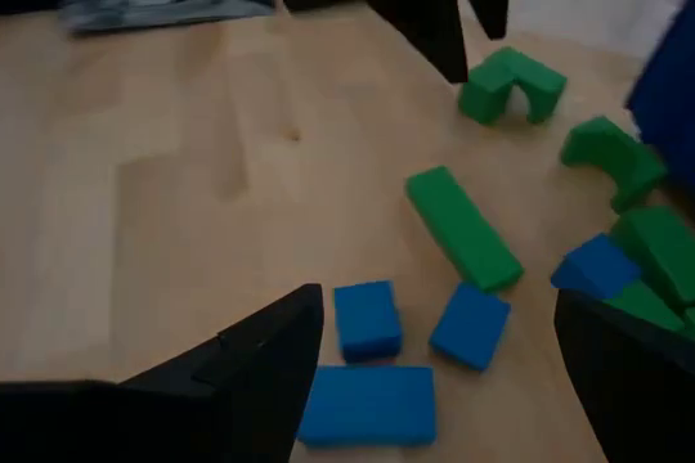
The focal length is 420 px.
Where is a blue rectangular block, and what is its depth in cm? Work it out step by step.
Location: (466, 335)
Edge pixels: (455, 359), (487, 294)
Apparent size = sqrt((487 - 455)^2 + (359 - 294)^2) = 72 px
Physical size: about 3.8 cm
Distance = focal length * physical size / apparent size = 420 * 3.8 / 72 = 22.2 cm
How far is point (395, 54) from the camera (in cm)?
37.5
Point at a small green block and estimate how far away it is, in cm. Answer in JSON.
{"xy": [651, 236], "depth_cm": 23.5}
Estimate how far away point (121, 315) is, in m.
0.227
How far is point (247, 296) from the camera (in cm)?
23.7
